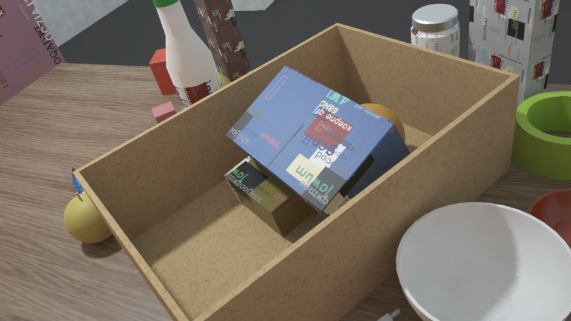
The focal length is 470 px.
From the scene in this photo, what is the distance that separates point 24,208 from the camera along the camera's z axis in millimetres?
671

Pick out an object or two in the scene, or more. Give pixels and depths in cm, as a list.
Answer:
- box (317, 141): 45.0 cm

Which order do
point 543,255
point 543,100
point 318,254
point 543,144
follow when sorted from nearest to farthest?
point 318,254 → point 543,255 → point 543,144 → point 543,100

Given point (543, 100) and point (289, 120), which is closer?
point (289, 120)

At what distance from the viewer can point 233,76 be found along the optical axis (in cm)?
76.0

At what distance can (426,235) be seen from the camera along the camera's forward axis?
0.44m

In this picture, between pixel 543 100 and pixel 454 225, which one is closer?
pixel 454 225

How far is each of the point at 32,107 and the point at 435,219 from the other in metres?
0.81

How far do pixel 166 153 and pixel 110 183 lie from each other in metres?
0.07

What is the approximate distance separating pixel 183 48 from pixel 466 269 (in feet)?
1.31

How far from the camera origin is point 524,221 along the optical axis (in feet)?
1.35

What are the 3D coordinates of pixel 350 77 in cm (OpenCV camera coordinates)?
(9.2, -11.7, 66.9)

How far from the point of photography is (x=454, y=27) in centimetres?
59.1

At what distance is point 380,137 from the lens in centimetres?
41.9

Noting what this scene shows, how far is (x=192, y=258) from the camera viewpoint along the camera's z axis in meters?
0.53

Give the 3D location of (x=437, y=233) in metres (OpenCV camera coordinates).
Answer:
(0.142, 0.068, 0.442)

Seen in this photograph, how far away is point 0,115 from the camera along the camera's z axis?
0.93m

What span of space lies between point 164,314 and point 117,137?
378 mm
